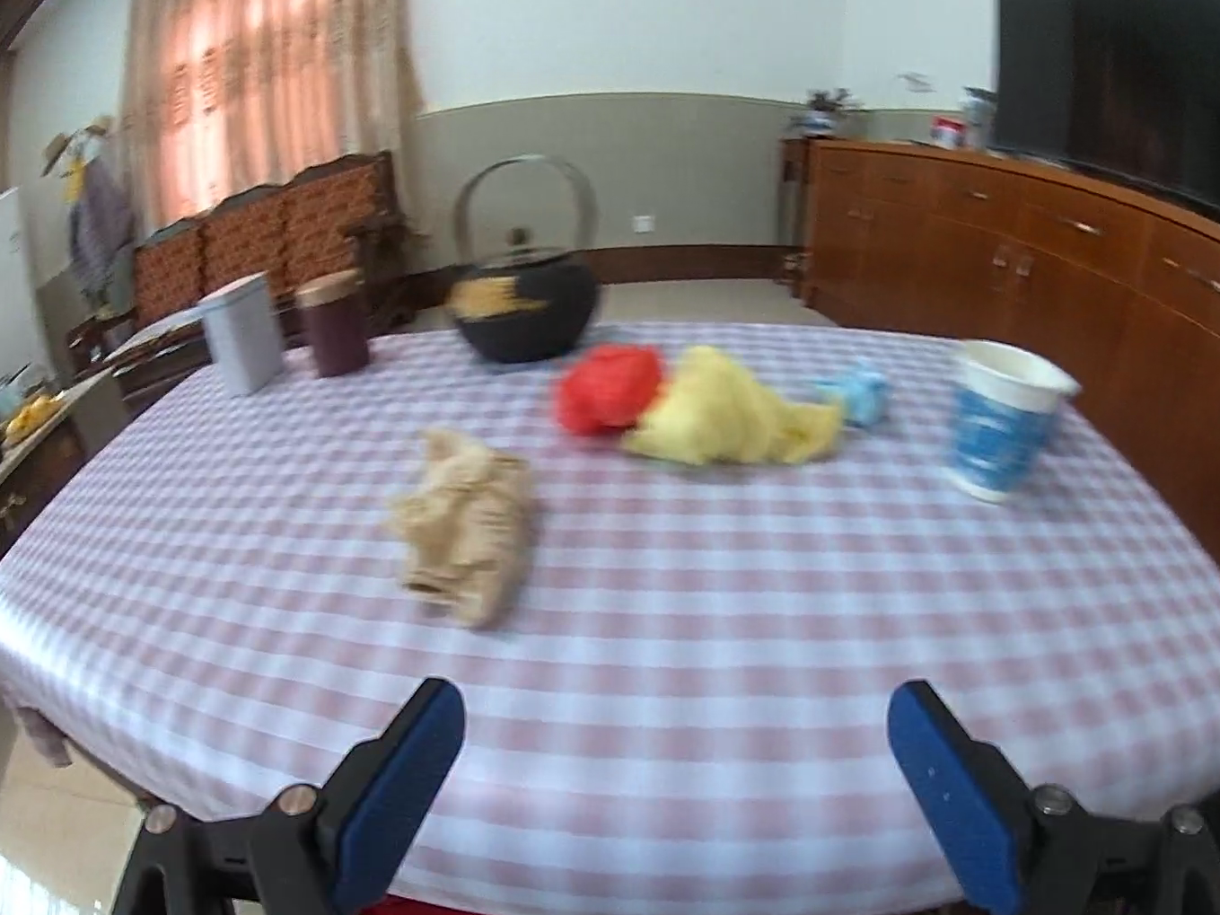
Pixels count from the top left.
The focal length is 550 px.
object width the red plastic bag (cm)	5.1
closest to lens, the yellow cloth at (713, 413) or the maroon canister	yellow cloth
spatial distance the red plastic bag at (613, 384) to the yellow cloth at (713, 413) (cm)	5.9
